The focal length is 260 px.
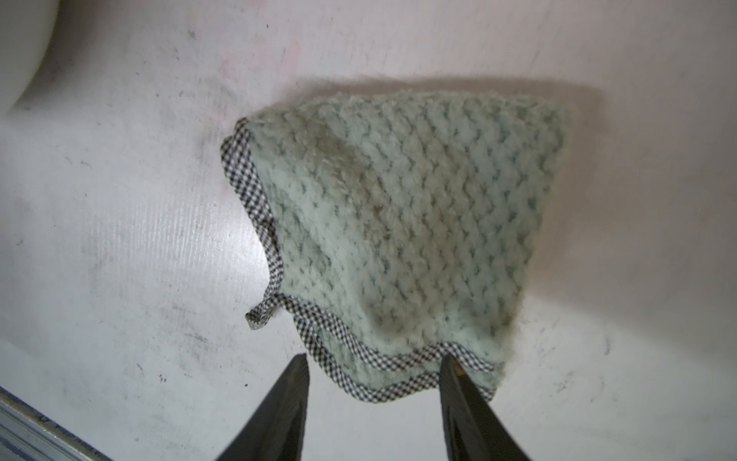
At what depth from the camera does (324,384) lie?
0.160m

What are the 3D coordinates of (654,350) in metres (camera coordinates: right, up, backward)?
(0.125, -0.050, -0.113)

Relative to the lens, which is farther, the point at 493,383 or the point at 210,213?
the point at 210,213

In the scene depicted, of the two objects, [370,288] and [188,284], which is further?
[188,284]

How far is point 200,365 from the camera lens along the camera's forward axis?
18.2 cm

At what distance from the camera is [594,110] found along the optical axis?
9.6 centimetres

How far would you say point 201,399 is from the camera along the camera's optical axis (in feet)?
0.627

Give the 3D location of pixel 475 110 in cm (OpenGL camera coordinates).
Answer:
(3.7, 3.8, -9.1)

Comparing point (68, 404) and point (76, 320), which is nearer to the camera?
point (76, 320)

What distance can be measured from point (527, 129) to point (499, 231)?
1.38 inches

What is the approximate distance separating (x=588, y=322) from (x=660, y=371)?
0.037 metres

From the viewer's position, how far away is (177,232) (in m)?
0.156

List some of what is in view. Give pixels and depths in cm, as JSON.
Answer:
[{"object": "cloth", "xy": [399, 219], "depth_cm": 9.9}]

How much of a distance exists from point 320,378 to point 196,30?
0.185 m

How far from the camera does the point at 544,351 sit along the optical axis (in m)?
0.124

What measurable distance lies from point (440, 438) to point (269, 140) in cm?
17.3

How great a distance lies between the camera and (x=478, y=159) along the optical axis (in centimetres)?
9.7

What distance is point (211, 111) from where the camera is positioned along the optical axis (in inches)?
5.12
